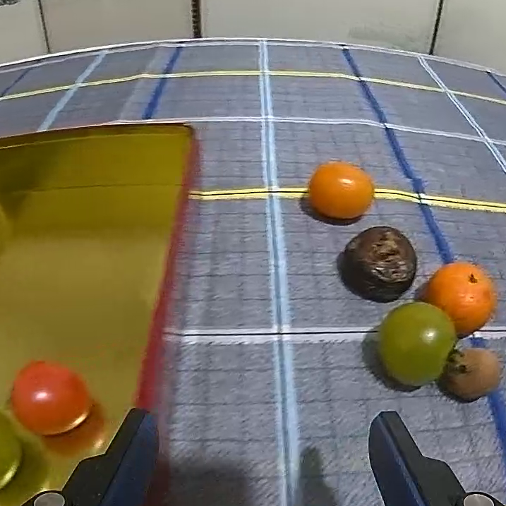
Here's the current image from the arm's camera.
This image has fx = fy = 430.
Do you know how wide the dark wrinkled fruit located at (x=379, y=261) is? Answer: Approx. 0.039 metres.
Which is more close to camera, the red tomato located at (x=49, y=401) or the dark wrinkled fruit located at (x=379, y=261)? Answer: The red tomato.
How far is it from the red tomato located at (x=49, y=401) over to the green fruit located at (x=414, y=334)? Answer: Approx. 0.151 metres.
